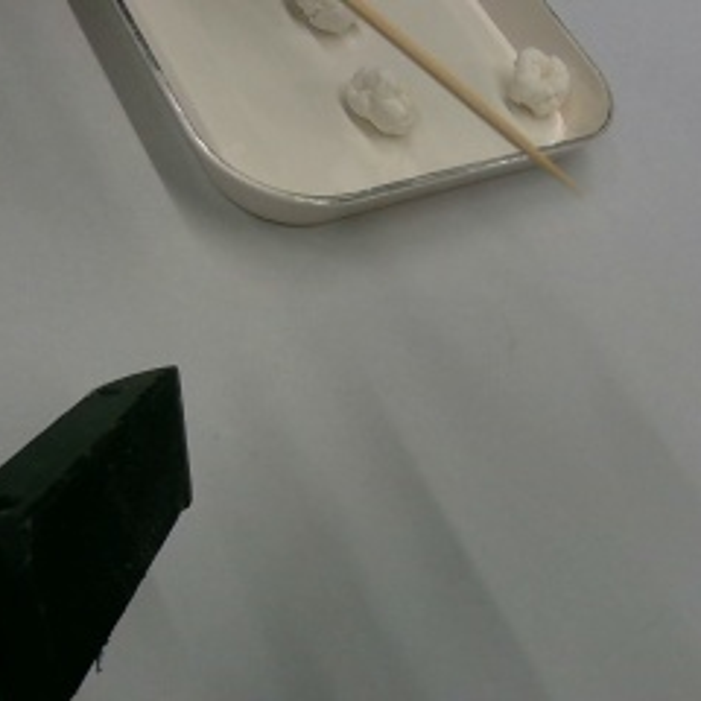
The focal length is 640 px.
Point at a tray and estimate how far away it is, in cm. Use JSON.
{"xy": [226, 65], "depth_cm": 18.5}
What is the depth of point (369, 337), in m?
0.161
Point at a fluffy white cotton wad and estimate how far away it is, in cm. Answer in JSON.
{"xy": [375, 94], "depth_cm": 18.5}
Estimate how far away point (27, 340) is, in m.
0.132
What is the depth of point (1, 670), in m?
0.057
